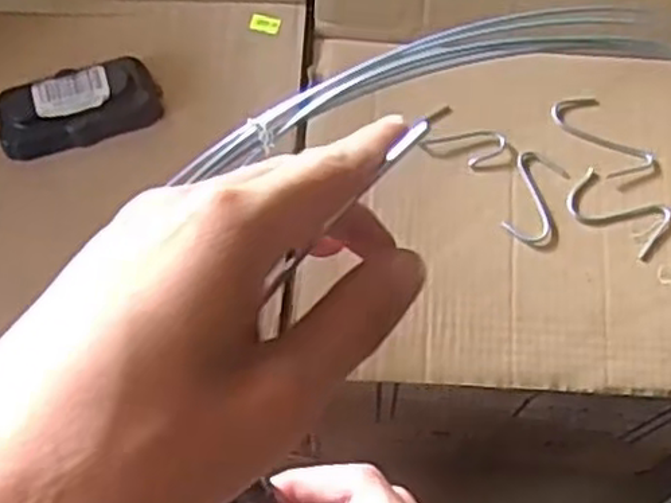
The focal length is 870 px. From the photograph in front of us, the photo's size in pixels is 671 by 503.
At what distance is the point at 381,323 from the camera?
9.30 inches

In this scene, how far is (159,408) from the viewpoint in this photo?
0.639ft

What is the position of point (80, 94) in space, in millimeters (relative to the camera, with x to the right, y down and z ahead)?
(-170, -104, 600)

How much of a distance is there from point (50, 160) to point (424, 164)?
0.832ft

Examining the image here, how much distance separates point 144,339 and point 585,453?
0.735m

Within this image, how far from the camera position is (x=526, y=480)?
39.07 inches

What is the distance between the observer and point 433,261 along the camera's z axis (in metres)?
0.575

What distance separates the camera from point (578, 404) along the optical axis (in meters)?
0.718

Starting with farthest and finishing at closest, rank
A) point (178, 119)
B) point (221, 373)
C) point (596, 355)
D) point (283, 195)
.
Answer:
point (178, 119)
point (596, 355)
point (283, 195)
point (221, 373)

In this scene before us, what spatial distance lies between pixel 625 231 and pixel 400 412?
302 millimetres

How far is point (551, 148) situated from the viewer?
0.611m

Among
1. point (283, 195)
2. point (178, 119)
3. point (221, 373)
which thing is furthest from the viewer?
point (178, 119)

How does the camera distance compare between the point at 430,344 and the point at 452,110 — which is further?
the point at 452,110

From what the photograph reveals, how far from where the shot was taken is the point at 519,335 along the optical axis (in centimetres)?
55.2

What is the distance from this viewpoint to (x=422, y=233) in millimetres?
582

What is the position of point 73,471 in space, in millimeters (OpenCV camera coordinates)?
(-55, 47, 185)

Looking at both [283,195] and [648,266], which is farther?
[648,266]

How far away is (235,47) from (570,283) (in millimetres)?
291

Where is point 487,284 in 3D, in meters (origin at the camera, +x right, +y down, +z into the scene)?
(0.101, 0.022, 0.568)

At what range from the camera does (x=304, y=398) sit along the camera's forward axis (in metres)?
0.217

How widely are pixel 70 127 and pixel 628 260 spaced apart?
1.261ft

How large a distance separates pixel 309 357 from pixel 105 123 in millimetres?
431
